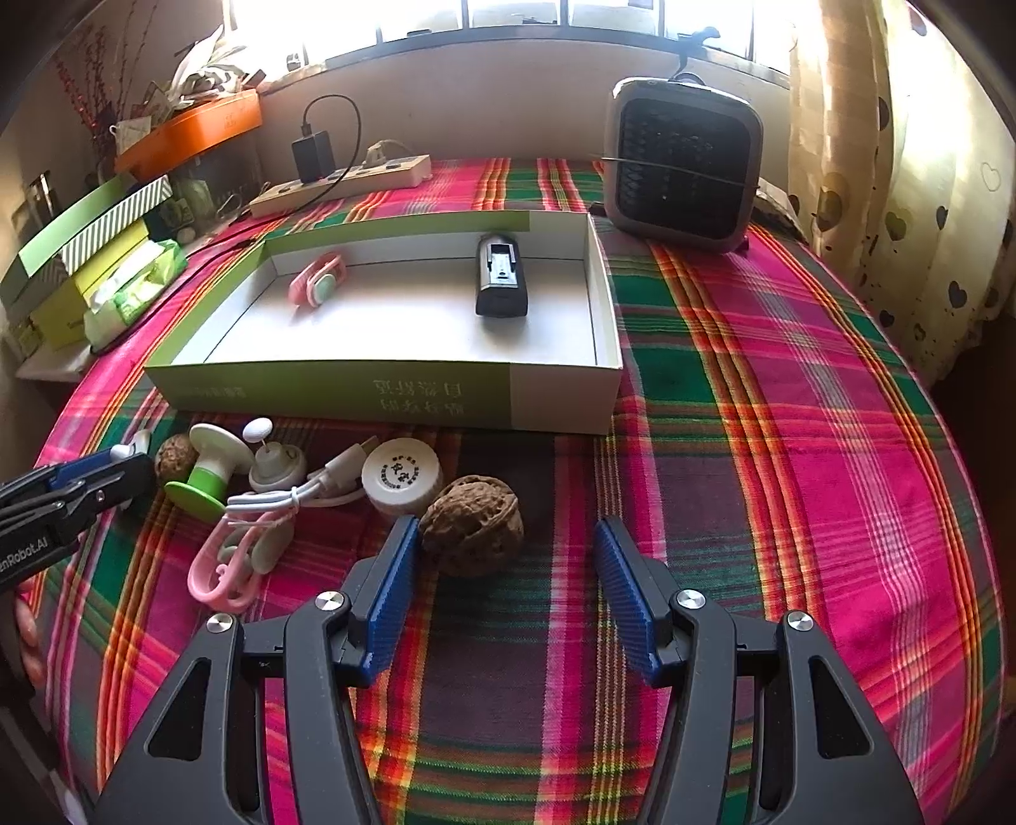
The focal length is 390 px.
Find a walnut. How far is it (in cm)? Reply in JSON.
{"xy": [470, 528], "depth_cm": 10.5}
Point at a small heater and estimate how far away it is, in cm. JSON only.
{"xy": [682, 153], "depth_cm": 20.1}
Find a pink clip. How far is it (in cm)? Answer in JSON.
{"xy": [312, 287], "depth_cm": 21.0}
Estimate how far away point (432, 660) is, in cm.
10.1
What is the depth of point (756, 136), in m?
0.169
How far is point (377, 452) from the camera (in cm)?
12.8
